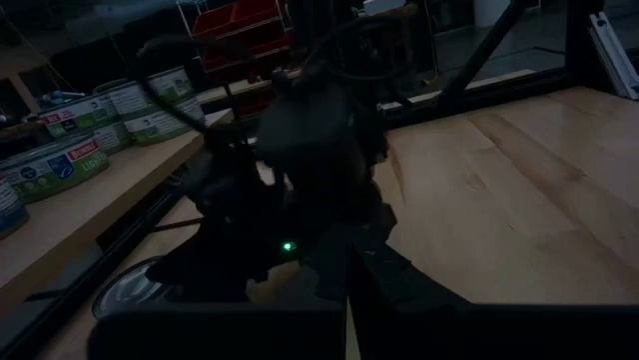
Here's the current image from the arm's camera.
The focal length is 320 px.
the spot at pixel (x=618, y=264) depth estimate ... 23 cm
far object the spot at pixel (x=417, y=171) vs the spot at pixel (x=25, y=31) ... the spot at pixel (x=25, y=31)
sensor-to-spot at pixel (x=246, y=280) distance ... 27 cm
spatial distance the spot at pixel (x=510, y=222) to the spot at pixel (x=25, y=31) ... 499 cm
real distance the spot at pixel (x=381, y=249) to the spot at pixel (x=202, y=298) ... 16 cm
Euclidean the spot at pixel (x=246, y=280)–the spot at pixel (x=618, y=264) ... 28 cm
